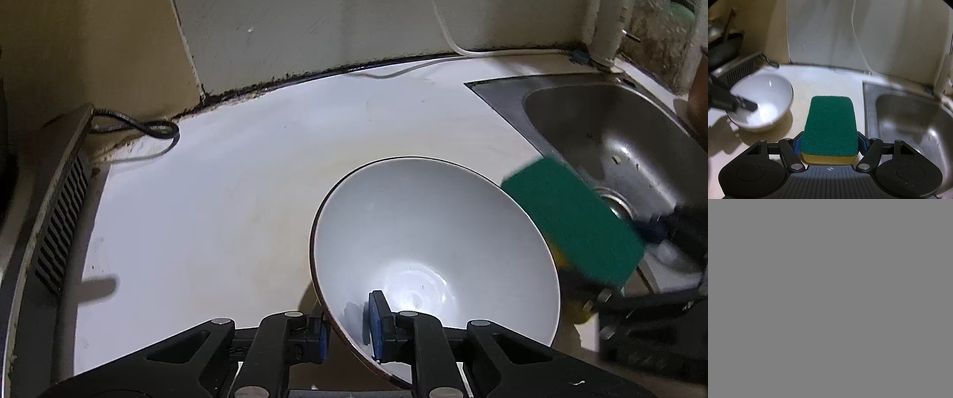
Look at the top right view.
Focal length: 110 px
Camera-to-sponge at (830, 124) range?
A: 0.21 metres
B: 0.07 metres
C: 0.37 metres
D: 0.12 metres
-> D
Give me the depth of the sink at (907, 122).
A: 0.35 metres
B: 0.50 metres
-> A
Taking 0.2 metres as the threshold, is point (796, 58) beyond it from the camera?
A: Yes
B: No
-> A
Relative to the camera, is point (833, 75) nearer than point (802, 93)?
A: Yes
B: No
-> B
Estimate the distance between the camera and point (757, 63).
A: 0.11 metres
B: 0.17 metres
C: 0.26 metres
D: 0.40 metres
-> D
